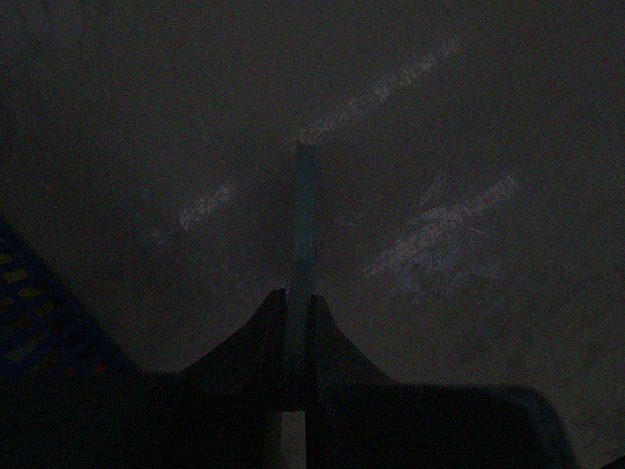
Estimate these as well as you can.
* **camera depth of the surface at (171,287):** 12.5 inches.
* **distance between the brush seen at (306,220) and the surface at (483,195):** 7.9 inches.
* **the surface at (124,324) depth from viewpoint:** 12.7 inches.
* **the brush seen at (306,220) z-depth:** 6.8 inches.
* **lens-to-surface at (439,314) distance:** 13.1 inches.
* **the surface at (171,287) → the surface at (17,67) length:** 7.9 inches.
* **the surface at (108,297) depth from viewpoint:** 12.5 inches.
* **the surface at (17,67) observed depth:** 11.1 inches.
